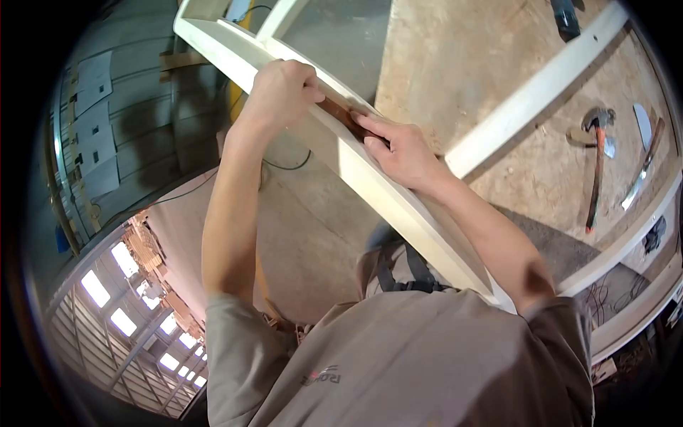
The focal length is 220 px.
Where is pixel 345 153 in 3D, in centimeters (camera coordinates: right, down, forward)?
(-2.4, -8.7, 28.1)

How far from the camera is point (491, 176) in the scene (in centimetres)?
35.4

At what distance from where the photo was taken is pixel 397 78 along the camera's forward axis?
0.32m

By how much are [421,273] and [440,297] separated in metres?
0.12

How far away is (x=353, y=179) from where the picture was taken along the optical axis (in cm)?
29.5

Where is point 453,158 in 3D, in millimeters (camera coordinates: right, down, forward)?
(148, -99, 331)

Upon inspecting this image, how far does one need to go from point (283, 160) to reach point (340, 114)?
1.37 m

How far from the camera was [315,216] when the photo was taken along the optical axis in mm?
1749

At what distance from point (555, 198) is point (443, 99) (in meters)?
0.30

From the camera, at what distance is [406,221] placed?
302 millimetres

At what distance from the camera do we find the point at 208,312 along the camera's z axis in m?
0.21

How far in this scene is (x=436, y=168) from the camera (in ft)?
0.87

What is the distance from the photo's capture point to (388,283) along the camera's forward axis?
0.42 m

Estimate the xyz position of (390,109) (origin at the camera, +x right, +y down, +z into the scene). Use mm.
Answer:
(48, -197, 356)

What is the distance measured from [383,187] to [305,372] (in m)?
0.26

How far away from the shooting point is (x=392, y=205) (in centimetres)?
29.8
